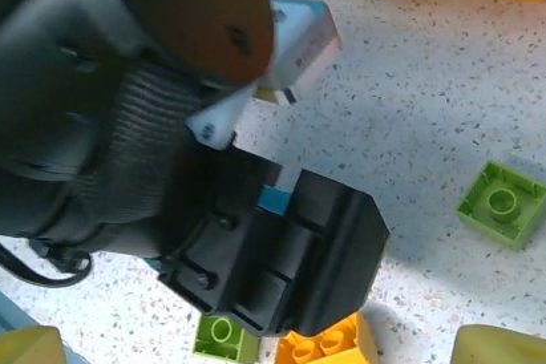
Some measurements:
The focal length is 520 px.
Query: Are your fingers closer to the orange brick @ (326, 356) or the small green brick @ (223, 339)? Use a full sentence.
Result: Out of the orange brick @ (326, 356) and the small green brick @ (223, 339), the TCP is closer to the orange brick.
